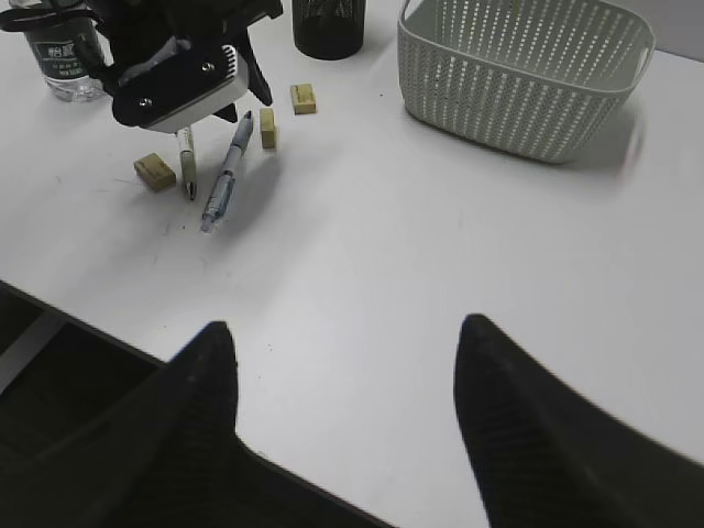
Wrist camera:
closer one? the spot at pixel [448, 345] / the spot at pixel [57, 378]
Answer in a sentence.
Answer: In the comparison between the spot at pixel [448, 345] and the spot at pixel [57, 378], the closer to the camera is the spot at pixel [448, 345].
Distance from camera to the spot at pixel [463, 275]: does it exceed 860mm? Write 1 for yes and 0 for no.
Answer: 0
Depth check: which is nearer the camera, the spot at pixel [601, 487] or the spot at pixel [404, 46]? Answer in a sentence.
Answer: Looking at the spot at pixel [601, 487] and the spot at pixel [404, 46], what sits nearer the lens is the spot at pixel [601, 487].
Of the two, the spot at pixel [312, 399] and the spot at pixel [42, 365], which is closest to the camera? Answer in a sentence.
Answer: The spot at pixel [312, 399] and the spot at pixel [42, 365] differ in depth, and the closer of them is the spot at pixel [312, 399].
The spot at pixel [448, 345] to the spot at pixel [463, 275], how far (mm)? No need to be exact. Answer in a sentence.
Answer: Between the spot at pixel [448, 345] and the spot at pixel [463, 275], the distance is 62mm.
